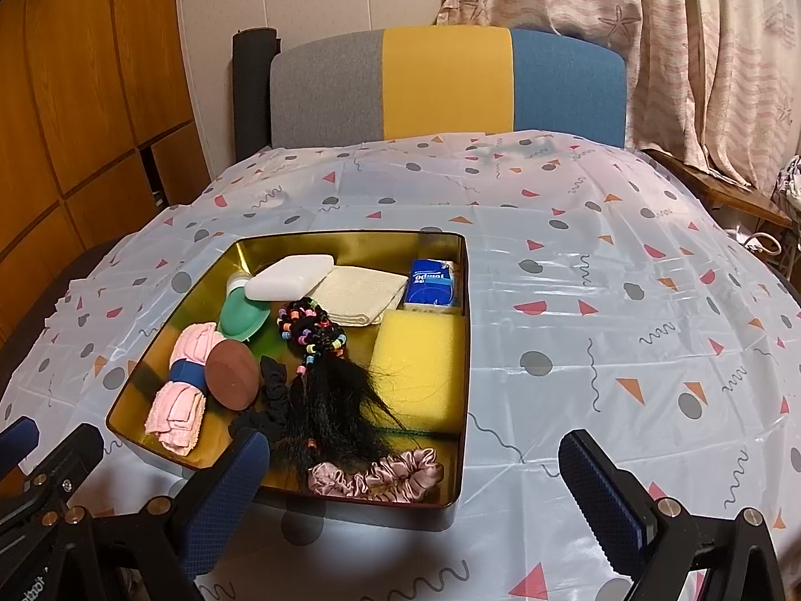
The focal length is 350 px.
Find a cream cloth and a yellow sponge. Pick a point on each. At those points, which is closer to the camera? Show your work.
Cream cloth: pixel (359, 296), depth ≈ 32.8 cm
Yellow sponge: pixel (419, 364), depth ≈ 25.1 cm
Compare the depths: 25.1 < 32.8
Closer to the camera: yellow sponge
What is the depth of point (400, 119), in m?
0.893
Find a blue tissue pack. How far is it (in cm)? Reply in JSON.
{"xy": [431, 284], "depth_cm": 32.8}
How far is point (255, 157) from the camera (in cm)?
83.7
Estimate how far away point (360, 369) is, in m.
0.248
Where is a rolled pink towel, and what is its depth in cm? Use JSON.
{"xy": [180, 392], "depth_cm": 23.2}
